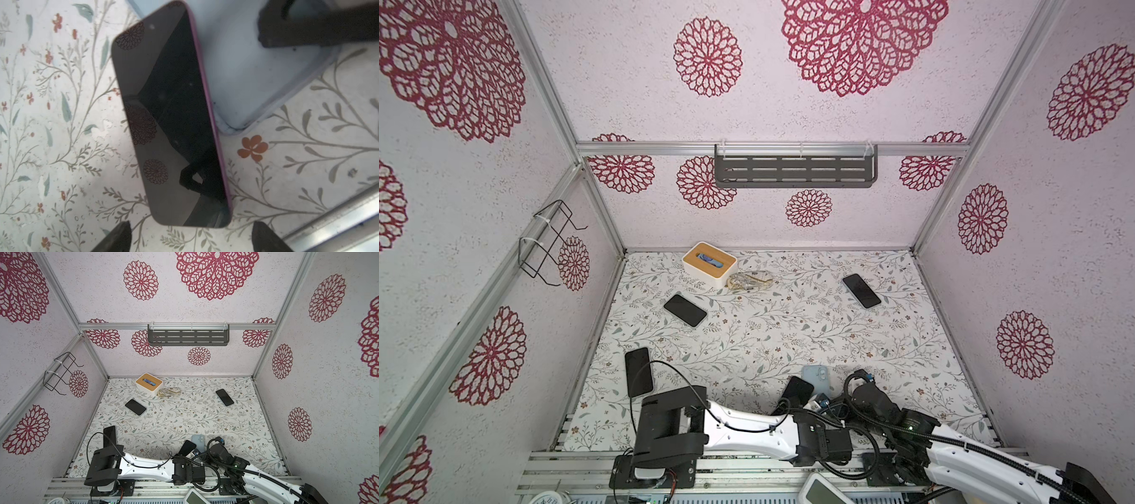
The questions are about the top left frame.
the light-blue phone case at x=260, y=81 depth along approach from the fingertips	46 mm
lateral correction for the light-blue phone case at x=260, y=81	43 mm right
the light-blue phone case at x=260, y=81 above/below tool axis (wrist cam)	74 mm up
